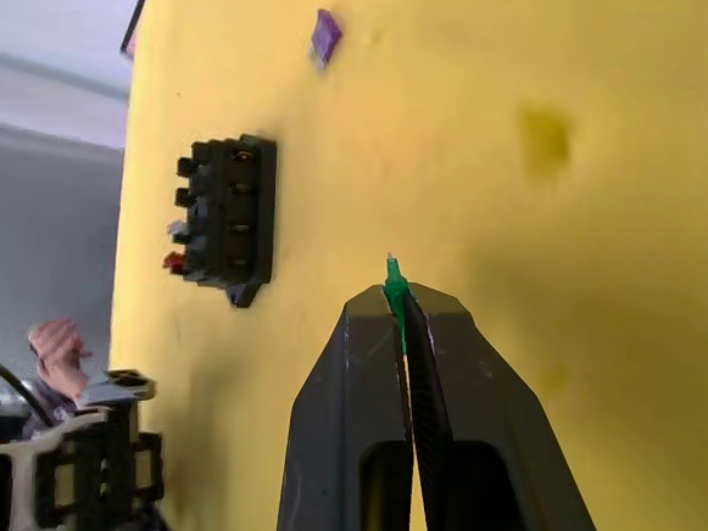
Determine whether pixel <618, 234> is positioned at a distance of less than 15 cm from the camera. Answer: Yes
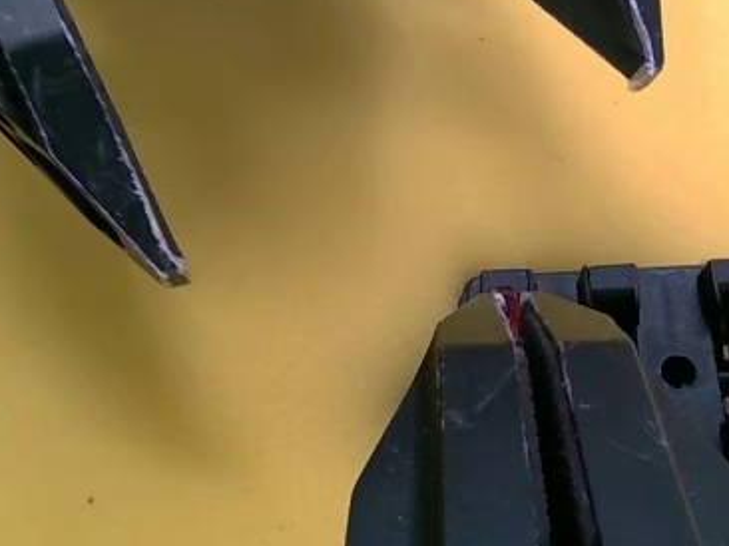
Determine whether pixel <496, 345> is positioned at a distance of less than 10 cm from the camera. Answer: Yes
